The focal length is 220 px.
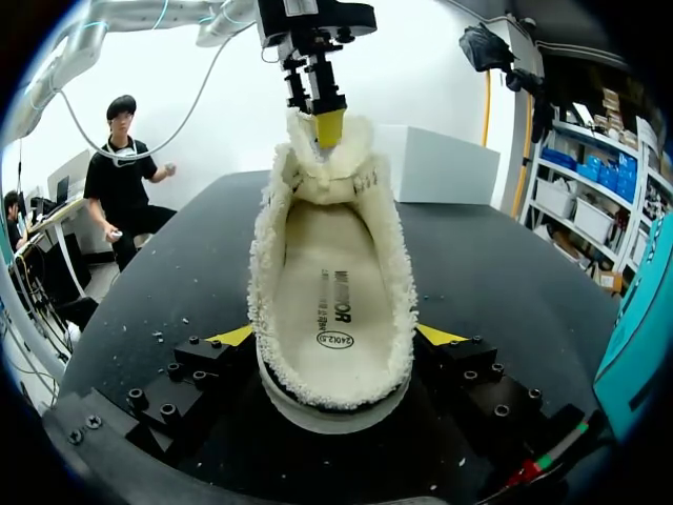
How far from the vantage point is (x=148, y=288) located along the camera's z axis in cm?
14.5

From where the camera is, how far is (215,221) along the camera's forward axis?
0.916ft

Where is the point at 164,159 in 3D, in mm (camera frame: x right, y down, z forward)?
(-1243, -648, 1137)

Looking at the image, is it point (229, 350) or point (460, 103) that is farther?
point (460, 103)

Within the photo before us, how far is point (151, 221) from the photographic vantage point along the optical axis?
1.00 m

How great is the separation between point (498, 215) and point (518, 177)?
6.115ft

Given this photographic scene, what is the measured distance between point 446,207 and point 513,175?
1.93 m

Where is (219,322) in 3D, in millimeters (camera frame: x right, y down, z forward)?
(-80, 49, 129)

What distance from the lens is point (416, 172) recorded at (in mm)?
371

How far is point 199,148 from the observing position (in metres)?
1.17

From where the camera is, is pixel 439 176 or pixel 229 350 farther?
pixel 439 176

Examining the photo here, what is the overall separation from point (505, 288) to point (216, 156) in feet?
5.21

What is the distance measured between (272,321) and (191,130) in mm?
1607

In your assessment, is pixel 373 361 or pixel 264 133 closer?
pixel 373 361

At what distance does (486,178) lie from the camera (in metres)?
0.42

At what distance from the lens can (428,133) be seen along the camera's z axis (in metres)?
0.34

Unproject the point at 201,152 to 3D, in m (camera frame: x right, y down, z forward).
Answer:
(-0.917, -0.657, 1.188)

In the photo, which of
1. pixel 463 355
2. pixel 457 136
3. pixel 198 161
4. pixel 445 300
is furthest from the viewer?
pixel 457 136

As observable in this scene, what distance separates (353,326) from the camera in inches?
3.88

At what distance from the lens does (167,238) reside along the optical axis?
0.23 meters

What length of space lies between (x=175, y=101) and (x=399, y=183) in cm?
158.5

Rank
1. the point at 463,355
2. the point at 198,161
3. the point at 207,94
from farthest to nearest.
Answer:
1. the point at 198,161
2. the point at 207,94
3. the point at 463,355

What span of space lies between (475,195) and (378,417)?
1.685 ft
